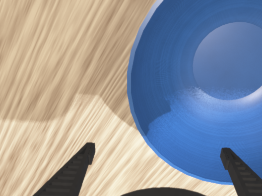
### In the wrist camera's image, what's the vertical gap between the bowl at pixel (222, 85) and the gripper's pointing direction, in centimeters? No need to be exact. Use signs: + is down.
-2

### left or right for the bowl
right

